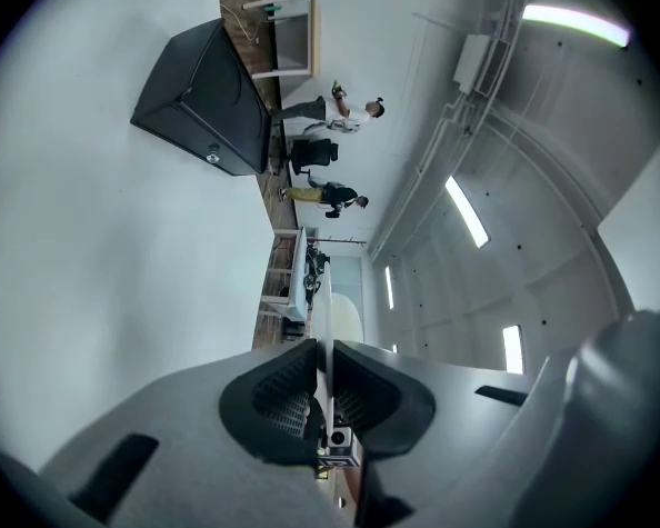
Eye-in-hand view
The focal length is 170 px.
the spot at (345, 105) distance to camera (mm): 1666
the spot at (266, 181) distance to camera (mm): 2327
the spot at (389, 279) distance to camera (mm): 4470
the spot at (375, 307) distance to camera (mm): 5237
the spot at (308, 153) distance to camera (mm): 2651
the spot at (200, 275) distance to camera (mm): 236
